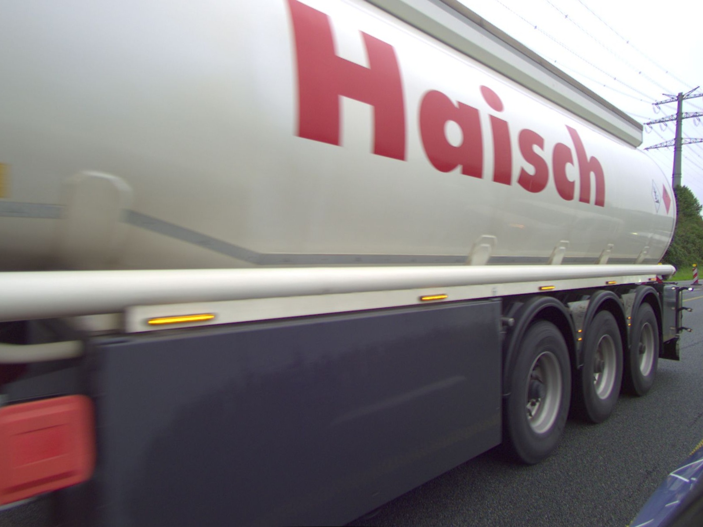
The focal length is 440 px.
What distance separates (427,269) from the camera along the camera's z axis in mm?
2560

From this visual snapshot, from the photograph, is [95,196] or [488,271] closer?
[95,196]

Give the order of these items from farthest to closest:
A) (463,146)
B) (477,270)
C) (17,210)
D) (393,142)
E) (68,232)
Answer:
(477,270) > (463,146) > (393,142) > (68,232) > (17,210)

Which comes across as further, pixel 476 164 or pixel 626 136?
pixel 626 136

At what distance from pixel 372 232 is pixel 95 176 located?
51.6 inches

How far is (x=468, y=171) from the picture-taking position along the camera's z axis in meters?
2.58

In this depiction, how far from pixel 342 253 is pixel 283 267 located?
668 mm

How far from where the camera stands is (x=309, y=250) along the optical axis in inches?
79.2

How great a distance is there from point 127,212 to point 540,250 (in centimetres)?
325

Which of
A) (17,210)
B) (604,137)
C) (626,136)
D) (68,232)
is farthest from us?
(626,136)

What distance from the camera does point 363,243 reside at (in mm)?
2316

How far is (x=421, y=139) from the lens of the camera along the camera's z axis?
241 cm

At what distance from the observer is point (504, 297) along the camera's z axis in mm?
3346

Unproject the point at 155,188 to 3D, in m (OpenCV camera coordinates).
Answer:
(-0.72, -0.27, 1.57)

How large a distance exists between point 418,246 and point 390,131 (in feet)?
2.65

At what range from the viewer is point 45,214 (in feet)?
4.72

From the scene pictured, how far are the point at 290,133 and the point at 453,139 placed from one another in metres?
1.16

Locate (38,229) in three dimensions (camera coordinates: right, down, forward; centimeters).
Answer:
(-105, -11, 142)

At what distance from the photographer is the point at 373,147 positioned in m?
2.13

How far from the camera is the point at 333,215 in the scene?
1995 millimetres

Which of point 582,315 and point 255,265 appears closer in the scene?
point 255,265

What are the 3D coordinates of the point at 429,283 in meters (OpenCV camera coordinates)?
(0.44, 0.11, 2.49)

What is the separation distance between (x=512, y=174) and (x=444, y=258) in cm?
77
